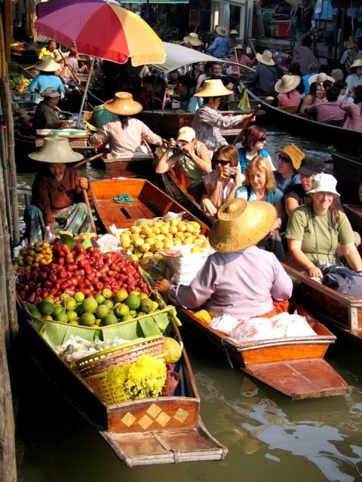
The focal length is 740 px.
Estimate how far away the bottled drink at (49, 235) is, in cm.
682.2
